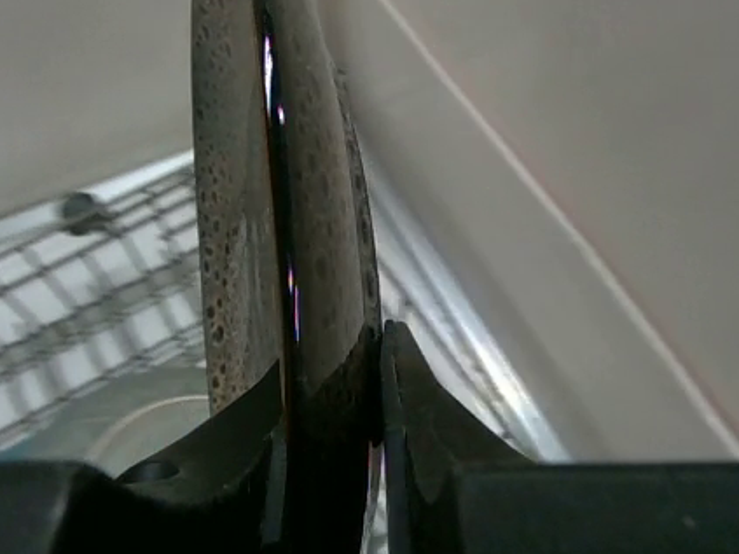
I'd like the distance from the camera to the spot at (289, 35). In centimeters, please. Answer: Around 10.4 centimeters.
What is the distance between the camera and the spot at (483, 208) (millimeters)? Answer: Around 493 millimeters.
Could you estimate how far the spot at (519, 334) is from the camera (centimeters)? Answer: Around 51.5 centimeters.
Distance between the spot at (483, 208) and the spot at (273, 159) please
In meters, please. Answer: Around 0.408 meters.
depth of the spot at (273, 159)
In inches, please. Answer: Around 3.9 inches.
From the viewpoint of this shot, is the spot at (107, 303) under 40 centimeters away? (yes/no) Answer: No.
